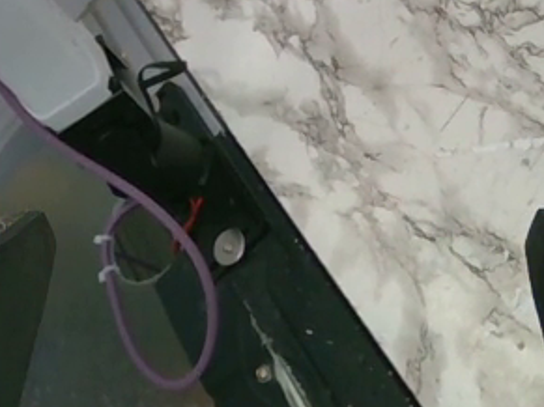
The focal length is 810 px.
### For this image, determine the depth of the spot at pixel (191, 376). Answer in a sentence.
The spot at pixel (191, 376) sits 60.6 cm from the camera.

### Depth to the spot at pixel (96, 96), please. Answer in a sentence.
Seen from the camera, the spot at pixel (96, 96) lies at a depth of 54.0 cm.

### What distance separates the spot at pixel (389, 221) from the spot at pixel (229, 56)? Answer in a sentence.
The straight-line distance between the spot at pixel (389, 221) and the spot at pixel (229, 56) is 23.6 cm.

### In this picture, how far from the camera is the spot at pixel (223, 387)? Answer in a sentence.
From where the picture was taken, the spot at pixel (223, 387) is about 59.2 cm away.

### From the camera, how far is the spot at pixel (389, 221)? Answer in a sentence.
Seen from the camera, the spot at pixel (389, 221) lies at a depth of 54.2 cm.

